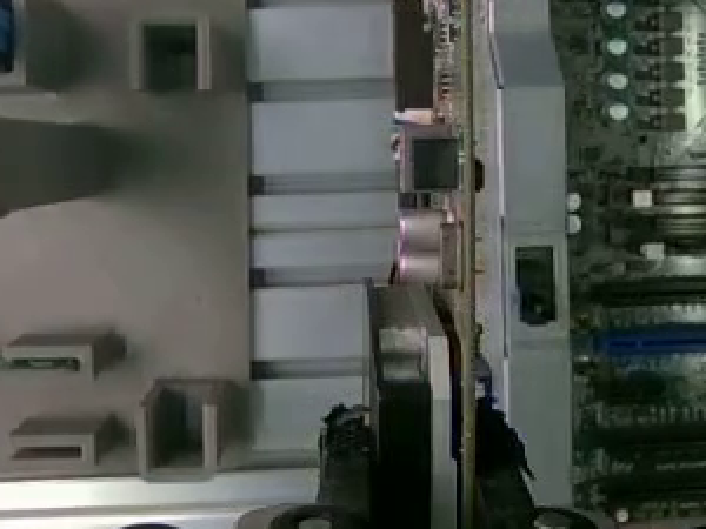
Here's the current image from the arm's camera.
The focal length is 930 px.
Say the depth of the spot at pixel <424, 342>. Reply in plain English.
Around 141 millimetres.
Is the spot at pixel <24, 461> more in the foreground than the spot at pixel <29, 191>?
Nope
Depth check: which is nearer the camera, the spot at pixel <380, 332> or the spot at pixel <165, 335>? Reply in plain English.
The spot at pixel <380, 332> is closer to the camera.
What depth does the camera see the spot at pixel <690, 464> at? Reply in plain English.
I'd estimate 394 millimetres.
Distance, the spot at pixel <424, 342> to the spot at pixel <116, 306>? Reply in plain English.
Around 279 millimetres, point to point.
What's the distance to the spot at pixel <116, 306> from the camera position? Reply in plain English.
I'd say 398 millimetres.
